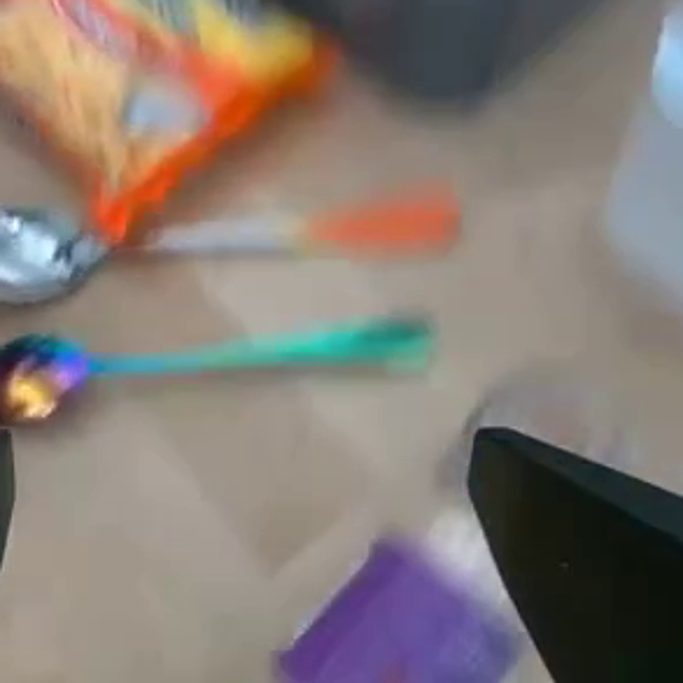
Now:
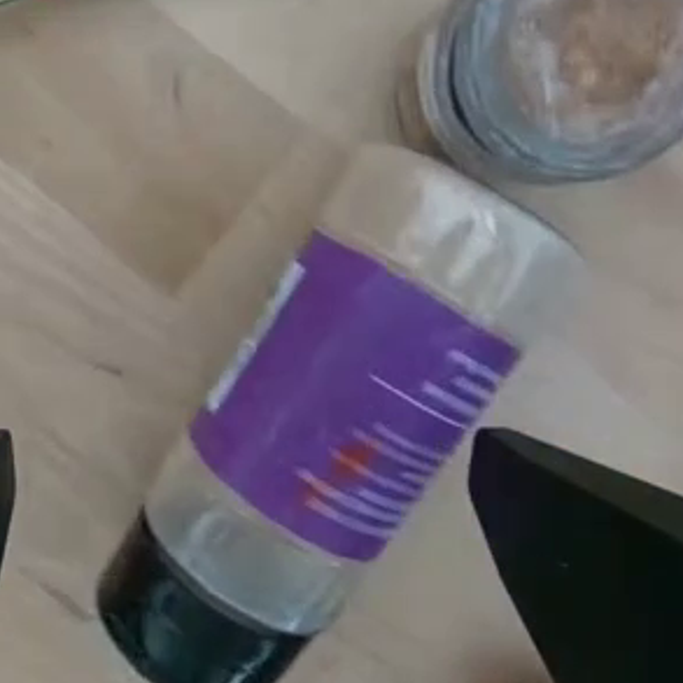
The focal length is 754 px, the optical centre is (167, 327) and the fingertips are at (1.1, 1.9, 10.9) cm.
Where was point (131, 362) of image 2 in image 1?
[234, 615]
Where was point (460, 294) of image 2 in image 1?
[469, 588]
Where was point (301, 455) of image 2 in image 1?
out of view
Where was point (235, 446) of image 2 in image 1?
[301, 674]
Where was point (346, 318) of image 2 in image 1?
[392, 593]
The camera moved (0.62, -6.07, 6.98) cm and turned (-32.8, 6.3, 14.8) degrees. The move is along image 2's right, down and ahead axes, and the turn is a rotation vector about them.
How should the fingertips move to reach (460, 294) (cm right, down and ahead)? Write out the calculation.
Match in image 1: (469, 588)
Lens distortion: small
Without the rotation = (469, 588) rotated by (32.8, -6.3, -14.8) degrees = (373, 73)
Parallax in y = 73 - 294 = -221 px
Pixels from centre = 73 - 327 = -254 px
Depth = (focal length * move down - pixels from centre * move ahead) / parallax = (754 * (-6.07) - (-254) * 6.98) / (-221) = (-4576.78 - (-1772.92)) / (-221) = -2803.86 / (-221) = 12.7 cm
Right of the camera = (x - centre x) * depth / focal length = (460 - 167) * 12.7 / 754 = 4.9 cm
Down from the camera = (y - centre y) * depth / focal length = (294 - 327) * 12.7 / 754 = -0.6 cm
From the fingertips = (right, down, depth) - fingertips = (4.9, -0.6, 12.7) - (1.1, 1.9, 10.9) = (3.8, -2.5, 1.8) cm
If I closed now, would that point be between the fingertips? no
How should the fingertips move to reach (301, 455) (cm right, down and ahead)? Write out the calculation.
Match in image 1: out of view, so can't triangulate
Estimated depth: about 13.6 cm
Right of the camera = (x - centre x) * depth / focal length = (301 - 167) * 13.6 / 754 = 2.4 cm
Down from the camera = (y - centre y) * depth / focal length = (455 - 327) * 13.6 / 754 = 2.3 cm
From the fingertips = (right, down, depth) - fingertips = (2.4, 2.3, 13.6) - (1.1, 1.9, 10.9) = (1.3, 0.4, 2.7) cm
If I closed now, would that point be between the fingertips? no
